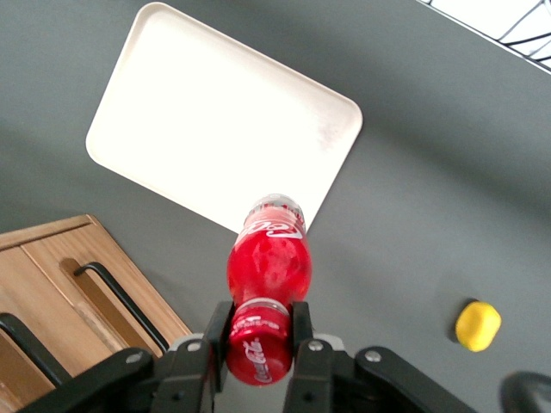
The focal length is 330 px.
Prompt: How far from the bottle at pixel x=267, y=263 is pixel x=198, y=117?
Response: About 42.3 centimeters.

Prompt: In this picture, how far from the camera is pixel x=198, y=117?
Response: About 52.5 centimeters.

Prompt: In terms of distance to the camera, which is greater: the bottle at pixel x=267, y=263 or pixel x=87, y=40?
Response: Pixel x=87, y=40.

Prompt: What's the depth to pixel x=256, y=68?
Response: About 51.3 centimeters.

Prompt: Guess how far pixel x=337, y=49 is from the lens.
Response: About 50.9 centimeters.

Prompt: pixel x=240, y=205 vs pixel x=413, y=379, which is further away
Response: Pixel x=240, y=205.

